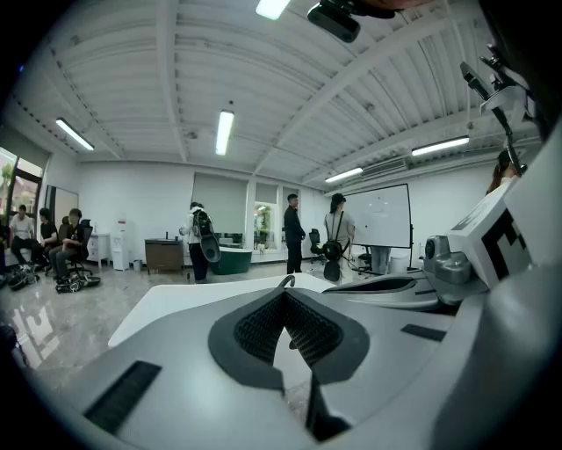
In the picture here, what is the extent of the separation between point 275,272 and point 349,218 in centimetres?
227.4

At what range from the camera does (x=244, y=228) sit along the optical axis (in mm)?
3875

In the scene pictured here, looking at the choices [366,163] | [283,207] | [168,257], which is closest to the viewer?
[168,257]

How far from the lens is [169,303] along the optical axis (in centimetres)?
68.8

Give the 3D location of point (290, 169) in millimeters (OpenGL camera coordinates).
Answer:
(228, 1655, -3877)

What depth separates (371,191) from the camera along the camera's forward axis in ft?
6.192

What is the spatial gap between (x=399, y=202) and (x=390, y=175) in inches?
82.62

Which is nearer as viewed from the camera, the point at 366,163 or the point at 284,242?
the point at 366,163

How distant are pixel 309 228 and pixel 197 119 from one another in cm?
447.6

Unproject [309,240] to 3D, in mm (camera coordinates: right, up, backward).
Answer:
(986, -630, -4798)

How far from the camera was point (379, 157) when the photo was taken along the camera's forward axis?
107.95 inches

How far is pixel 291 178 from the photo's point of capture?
4.311 m

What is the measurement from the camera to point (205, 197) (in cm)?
329.9

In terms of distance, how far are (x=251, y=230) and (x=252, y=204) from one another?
79.6 cm

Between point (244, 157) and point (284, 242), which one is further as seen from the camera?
point (284, 242)

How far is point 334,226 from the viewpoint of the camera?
1.762 meters

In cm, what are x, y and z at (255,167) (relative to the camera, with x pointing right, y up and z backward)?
(-76.9, 160.9, -360.7)

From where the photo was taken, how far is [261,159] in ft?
10.433

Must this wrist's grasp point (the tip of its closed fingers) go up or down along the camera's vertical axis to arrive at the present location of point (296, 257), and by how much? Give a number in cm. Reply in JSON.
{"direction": "down", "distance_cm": 60.4}

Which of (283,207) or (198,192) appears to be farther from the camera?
(283,207)

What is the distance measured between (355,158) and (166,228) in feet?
16.100

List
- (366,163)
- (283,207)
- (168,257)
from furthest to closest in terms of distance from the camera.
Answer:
(283,207), (366,163), (168,257)

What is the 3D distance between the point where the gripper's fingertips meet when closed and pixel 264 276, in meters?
3.092

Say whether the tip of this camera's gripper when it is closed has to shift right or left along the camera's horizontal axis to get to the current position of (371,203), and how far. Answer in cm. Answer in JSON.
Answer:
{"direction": "right", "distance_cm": 140.6}

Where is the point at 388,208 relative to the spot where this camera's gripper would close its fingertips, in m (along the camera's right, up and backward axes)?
(1.564, 0.270, -1.551)

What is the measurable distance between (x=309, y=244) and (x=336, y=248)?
3.231 metres

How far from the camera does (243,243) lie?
12.584ft
